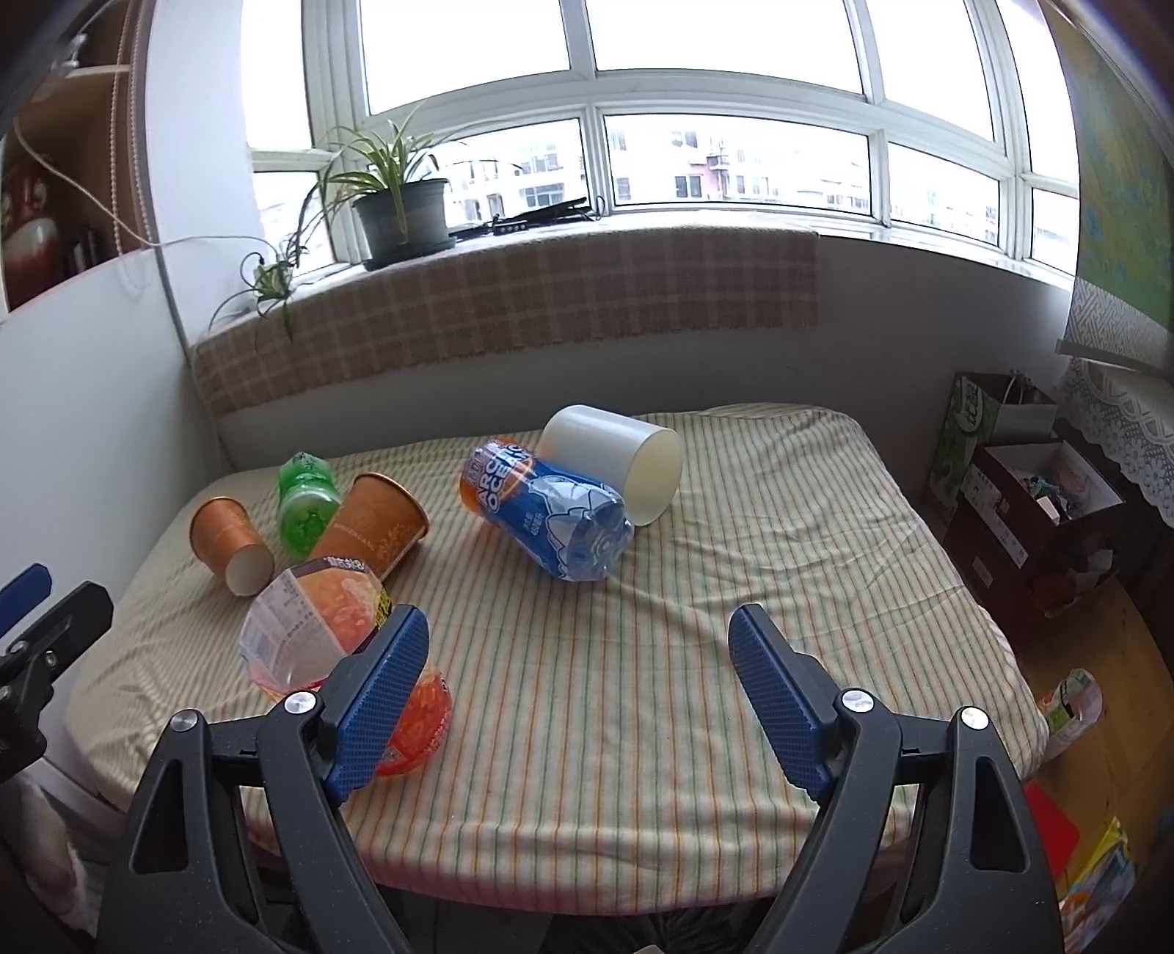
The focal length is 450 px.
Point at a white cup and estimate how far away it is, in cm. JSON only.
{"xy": [617, 459], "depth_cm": 29.4}
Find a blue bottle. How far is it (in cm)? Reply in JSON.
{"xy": [547, 511], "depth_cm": 26.5}
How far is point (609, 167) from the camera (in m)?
0.98
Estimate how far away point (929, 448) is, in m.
0.60
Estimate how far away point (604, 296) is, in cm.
48.8
